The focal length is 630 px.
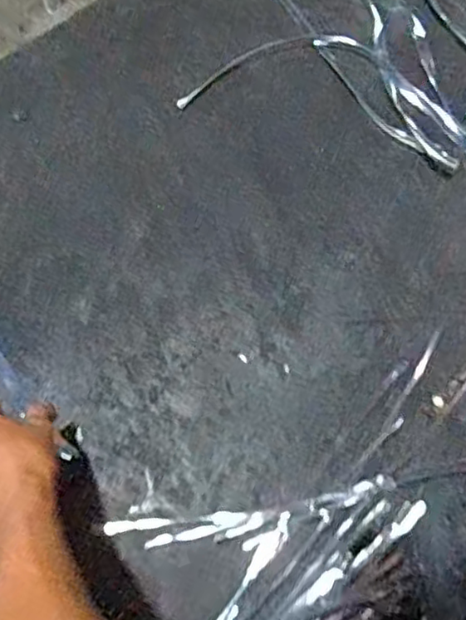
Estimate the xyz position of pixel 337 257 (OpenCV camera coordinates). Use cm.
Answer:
(11.7, -5.9, 70.5)

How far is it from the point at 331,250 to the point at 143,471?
1.018 ft

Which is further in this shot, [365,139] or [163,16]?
[163,16]

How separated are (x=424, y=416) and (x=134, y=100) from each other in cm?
50.5

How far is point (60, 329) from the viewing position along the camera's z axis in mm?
667

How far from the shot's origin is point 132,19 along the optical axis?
2.742 ft

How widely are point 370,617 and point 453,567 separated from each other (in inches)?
3.46

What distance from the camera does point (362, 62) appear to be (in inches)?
30.58

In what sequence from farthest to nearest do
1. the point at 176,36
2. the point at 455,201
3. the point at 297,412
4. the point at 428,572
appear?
the point at 176,36
the point at 455,201
the point at 297,412
the point at 428,572

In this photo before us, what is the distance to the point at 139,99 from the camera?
0.781 metres

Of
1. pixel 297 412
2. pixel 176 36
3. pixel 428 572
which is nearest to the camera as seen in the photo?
pixel 428 572

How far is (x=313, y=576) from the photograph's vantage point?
1.921 feet

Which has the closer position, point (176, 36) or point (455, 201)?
point (455, 201)

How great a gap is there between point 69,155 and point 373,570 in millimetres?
553

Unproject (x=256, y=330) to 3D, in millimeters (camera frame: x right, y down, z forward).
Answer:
(25, 22, 676)

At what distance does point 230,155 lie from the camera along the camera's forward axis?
0.748 m

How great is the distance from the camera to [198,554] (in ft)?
1.938

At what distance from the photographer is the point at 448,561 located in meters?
0.580

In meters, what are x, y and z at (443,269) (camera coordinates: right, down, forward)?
(0.237, -0.046, 0.706)

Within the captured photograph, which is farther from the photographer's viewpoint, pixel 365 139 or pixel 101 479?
pixel 365 139

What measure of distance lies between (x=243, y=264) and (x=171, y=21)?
36.1cm

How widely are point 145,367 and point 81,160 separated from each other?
267 mm

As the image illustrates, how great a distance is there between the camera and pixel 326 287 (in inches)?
27.32
